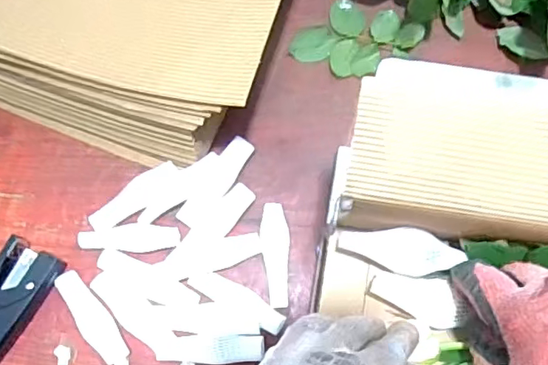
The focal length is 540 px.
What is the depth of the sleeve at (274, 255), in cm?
45.9
